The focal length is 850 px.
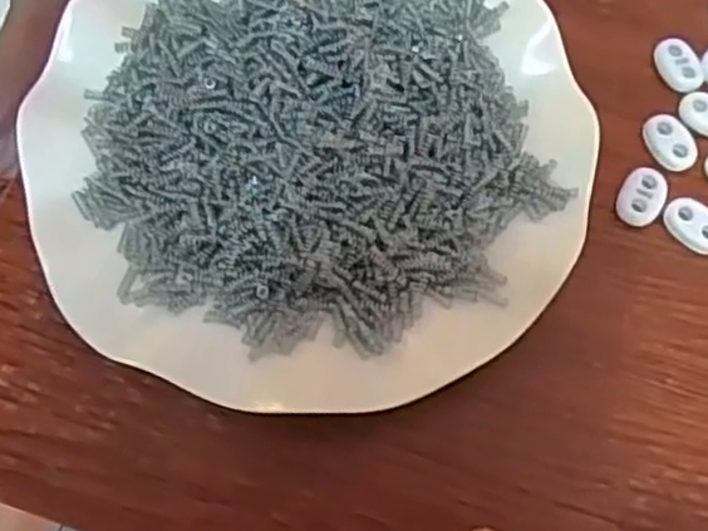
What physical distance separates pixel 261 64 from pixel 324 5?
0.03 m

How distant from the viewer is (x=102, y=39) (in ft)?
0.97

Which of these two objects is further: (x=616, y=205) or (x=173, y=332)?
(x=616, y=205)

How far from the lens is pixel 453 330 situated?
26.9 cm

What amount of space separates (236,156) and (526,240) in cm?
10.1

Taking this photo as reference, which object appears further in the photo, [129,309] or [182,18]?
[182,18]

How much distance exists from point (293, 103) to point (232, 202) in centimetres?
4.2

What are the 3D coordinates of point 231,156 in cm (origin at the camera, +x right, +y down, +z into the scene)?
(-4.1, -3.7, 28.6)

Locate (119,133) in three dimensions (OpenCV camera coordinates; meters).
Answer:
(-0.079, -0.044, 0.285)

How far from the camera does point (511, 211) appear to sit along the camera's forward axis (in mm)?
283

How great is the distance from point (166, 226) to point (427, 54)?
110 mm

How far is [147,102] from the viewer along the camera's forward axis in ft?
0.94

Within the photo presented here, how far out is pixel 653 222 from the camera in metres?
0.30

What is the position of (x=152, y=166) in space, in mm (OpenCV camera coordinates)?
(-67, -33, 284)

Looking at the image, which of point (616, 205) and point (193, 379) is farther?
point (616, 205)

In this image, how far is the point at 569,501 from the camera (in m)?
0.27

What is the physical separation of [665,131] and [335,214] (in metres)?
0.13

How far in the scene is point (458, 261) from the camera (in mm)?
278

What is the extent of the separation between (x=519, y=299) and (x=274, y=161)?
9.3cm

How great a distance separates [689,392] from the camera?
0.936ft

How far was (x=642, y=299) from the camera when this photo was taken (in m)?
0.29
